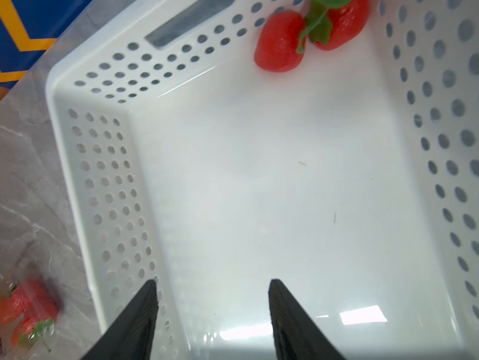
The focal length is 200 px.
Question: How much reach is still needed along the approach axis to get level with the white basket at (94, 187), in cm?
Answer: Roughly 8.9 cm.

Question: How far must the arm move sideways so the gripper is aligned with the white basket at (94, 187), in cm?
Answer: Left by 10.5 cm.

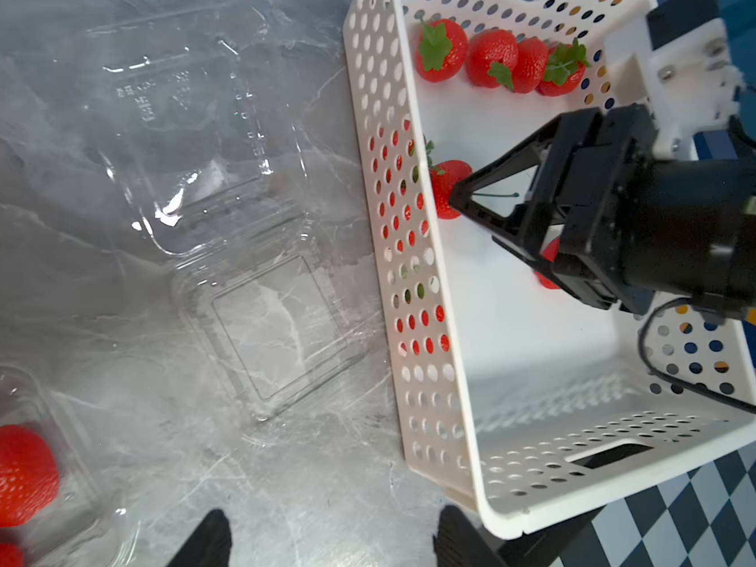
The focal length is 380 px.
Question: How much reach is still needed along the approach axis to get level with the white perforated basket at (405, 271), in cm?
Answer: Roughly 16.2 cm.

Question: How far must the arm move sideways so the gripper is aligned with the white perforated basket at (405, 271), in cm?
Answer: Right by 4.1 cm.

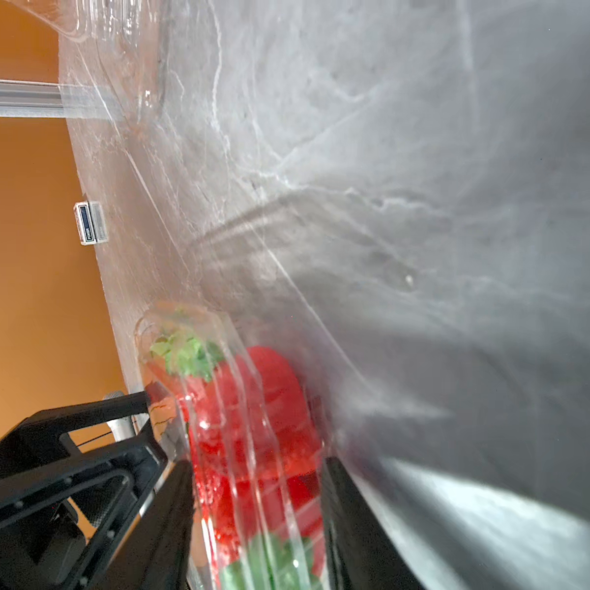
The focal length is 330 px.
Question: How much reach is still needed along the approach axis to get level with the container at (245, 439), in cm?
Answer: Roughly 1.2 cm.

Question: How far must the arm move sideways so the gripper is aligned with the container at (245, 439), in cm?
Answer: Left by 0.5 cm.

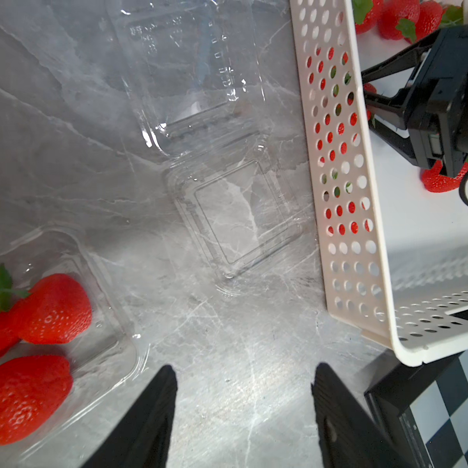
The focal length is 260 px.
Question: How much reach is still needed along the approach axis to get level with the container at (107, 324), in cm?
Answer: Roughly 7.8 cm.

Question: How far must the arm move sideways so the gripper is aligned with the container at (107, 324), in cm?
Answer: Left by 10.2 cm.

